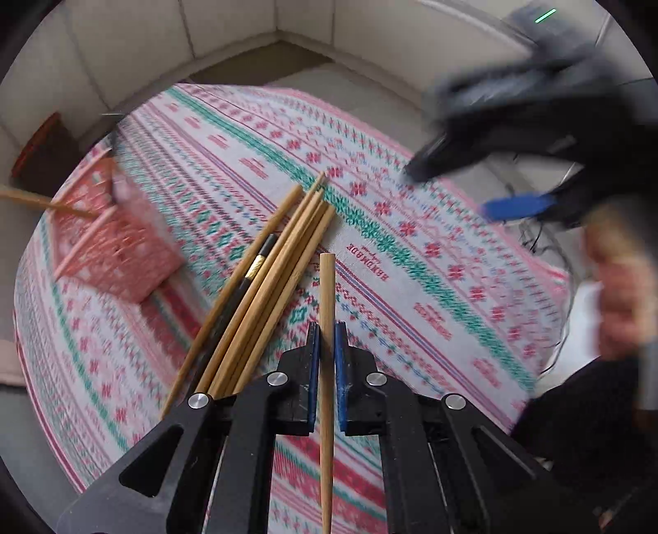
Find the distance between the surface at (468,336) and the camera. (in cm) about 18 centimetres
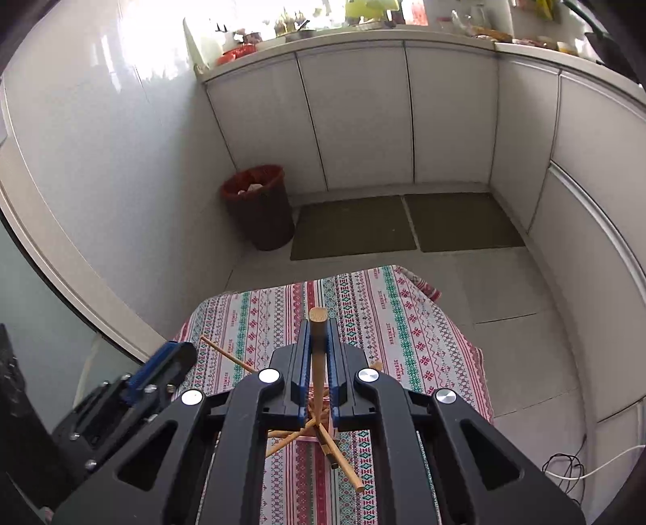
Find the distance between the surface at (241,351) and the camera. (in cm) about 45 centimetres
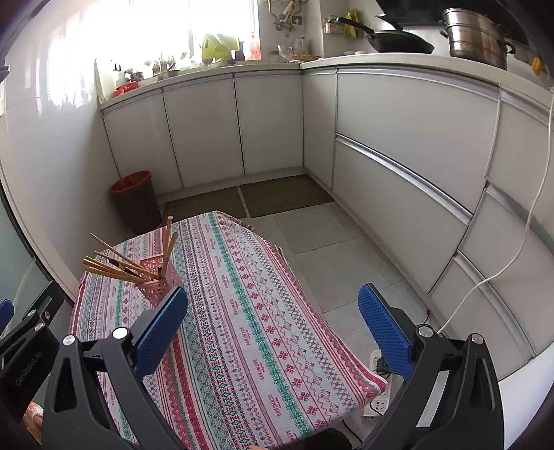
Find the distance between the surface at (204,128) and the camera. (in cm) about 107 centimetres
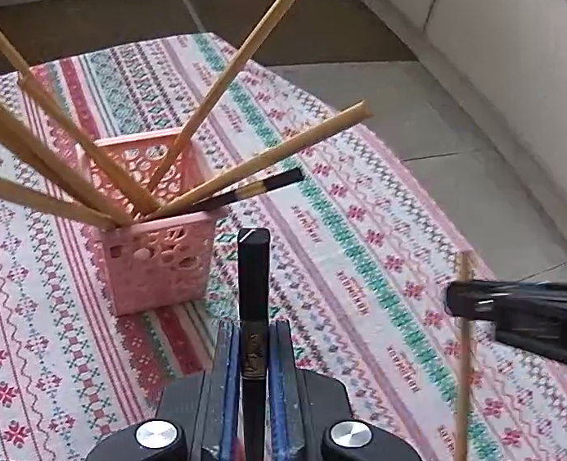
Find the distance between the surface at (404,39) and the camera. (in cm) about 117 centimetres
